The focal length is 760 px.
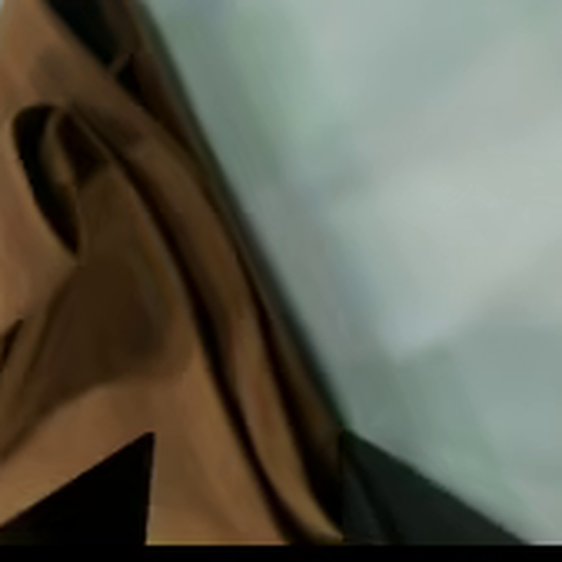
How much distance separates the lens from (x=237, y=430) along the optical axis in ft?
0.65

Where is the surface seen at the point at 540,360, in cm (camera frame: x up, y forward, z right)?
(-1.5, 14.7, 4.9)

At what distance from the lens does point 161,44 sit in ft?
0.61

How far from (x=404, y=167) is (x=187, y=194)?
2.34 inches

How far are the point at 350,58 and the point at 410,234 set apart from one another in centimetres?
3.7

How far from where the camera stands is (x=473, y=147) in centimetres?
14.0

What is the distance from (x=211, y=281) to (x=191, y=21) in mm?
62

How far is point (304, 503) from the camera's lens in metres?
0.19

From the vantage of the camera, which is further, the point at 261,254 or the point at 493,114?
the point at 261,254

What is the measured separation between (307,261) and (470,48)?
0.204ft

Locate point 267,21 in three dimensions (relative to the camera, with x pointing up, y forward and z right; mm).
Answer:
(54, 161, -3)

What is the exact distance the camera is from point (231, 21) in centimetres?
16.8

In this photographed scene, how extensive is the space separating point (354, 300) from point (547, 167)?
2.17 inches

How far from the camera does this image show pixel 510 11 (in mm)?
126

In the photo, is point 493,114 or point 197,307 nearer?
point 493,114

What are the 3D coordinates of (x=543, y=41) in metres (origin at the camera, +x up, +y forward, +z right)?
(0.038, 0.124, 0.041)

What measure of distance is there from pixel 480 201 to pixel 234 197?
6.7cm

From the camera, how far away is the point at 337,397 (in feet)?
0.62

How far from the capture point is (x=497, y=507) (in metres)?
0.17

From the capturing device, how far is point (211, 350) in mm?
198
